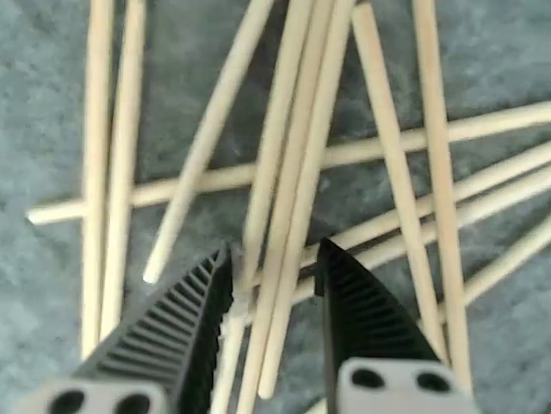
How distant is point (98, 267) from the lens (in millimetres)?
123

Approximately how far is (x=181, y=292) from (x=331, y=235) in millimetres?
50

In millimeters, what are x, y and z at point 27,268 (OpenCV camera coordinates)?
(-80, 19, 126)

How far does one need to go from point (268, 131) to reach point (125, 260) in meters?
0.06

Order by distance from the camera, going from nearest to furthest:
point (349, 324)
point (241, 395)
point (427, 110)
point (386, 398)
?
point (386, 398) → point (349, 324) → point (427, 110) → point (241, 395)

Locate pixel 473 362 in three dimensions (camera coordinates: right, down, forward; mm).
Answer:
(69, 53, 135)

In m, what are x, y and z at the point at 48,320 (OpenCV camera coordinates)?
(-0.076, 0.037, 0.131)

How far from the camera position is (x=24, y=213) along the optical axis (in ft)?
0.40

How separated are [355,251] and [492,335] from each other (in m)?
0.06

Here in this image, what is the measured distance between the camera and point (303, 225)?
12.1 centimetres

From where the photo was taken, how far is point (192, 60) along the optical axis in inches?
4.40

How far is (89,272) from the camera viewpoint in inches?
4.84

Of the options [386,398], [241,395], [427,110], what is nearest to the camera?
[386,398]

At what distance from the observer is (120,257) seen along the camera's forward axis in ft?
0.40

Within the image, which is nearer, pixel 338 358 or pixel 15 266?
pixel 338 358

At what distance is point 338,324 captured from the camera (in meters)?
0.09

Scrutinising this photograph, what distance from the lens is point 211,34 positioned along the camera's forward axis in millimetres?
110

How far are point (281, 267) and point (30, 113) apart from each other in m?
0.09

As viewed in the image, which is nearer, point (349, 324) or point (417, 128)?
point (349, 324)

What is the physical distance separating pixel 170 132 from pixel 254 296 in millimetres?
59

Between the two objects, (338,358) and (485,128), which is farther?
(485,128)

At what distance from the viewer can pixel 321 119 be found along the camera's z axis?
4.48 inches
